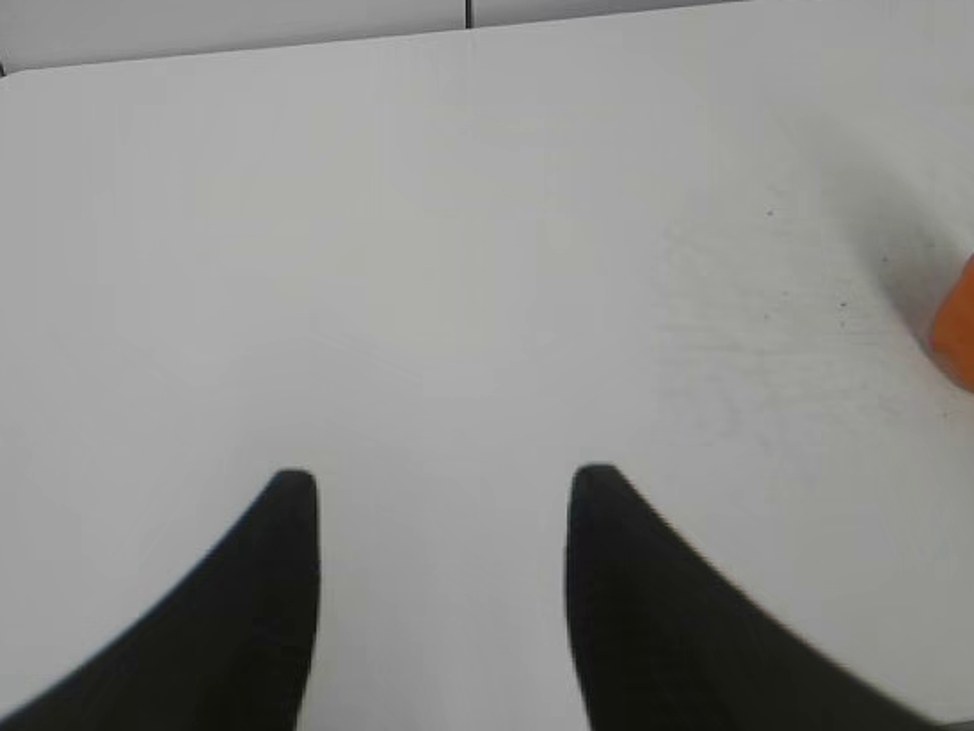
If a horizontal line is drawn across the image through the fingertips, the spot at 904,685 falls below it.
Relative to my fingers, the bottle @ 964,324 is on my right.
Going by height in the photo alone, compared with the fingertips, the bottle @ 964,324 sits higher.
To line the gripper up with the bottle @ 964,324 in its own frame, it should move 26 cm to the right and 10 cm down.
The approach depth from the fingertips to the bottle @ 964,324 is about 30 cm.
